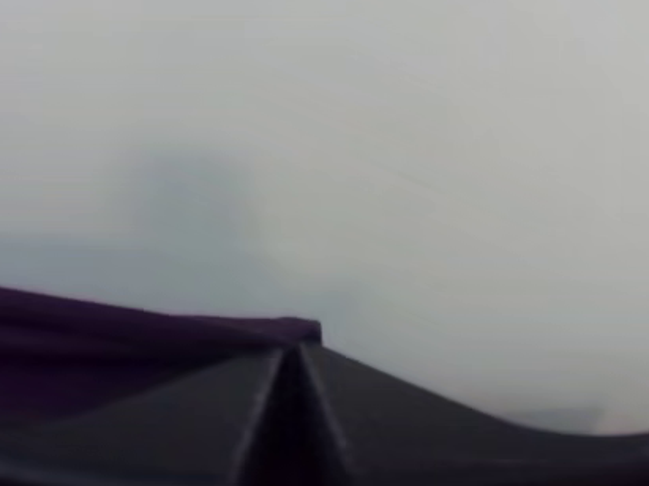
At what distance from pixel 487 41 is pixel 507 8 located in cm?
2.2

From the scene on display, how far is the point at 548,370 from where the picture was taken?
414 millimetres

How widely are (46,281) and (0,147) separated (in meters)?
0.084

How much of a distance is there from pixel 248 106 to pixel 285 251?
0.284 ft

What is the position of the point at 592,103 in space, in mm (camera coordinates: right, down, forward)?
(164, -83, 293)

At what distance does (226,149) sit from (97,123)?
6.7 centimetres

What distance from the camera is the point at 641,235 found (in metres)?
0.361

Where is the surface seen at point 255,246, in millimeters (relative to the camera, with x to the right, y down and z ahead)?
(-38, 2, 299)

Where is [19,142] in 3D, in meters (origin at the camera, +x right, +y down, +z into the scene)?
(-0.154, -0.050, 0.241)

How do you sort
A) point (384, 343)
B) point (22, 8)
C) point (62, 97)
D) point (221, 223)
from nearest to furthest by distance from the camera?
point (22, 8) < point (62, 97) < point (221, 223) < point (384, 343)

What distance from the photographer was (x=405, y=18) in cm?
24.8

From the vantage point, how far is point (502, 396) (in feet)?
1.370

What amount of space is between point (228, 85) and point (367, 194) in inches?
3.81

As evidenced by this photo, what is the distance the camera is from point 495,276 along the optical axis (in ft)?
1.141

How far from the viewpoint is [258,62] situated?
246 mm

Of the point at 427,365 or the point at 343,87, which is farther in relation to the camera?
the point at 427,365

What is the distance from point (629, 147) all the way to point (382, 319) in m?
0.201

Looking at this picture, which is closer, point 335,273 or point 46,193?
point 46,193

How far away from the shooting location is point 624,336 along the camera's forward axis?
0.421 m

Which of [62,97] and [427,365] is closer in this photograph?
[62,97]

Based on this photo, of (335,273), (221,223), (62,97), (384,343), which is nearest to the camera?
(62,97)

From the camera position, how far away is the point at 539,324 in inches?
15.04

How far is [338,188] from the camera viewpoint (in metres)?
0.291
